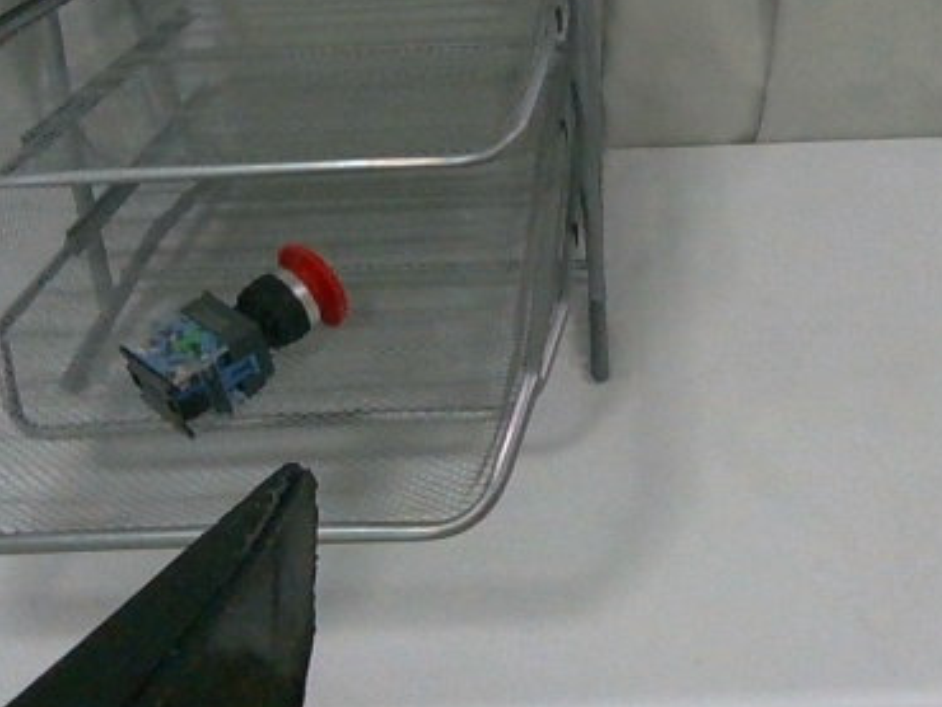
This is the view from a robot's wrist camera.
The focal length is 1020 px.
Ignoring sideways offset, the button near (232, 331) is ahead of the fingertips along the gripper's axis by 23 cm.
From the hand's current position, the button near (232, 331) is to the left.
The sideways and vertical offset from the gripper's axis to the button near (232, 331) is 15 cm left and 15 cm down.
